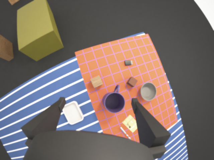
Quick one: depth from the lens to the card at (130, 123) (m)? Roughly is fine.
0.49 metres
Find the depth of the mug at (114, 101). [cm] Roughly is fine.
49 centimetres
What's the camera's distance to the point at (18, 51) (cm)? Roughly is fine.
133 centimetres
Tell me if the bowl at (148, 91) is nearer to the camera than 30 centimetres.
no
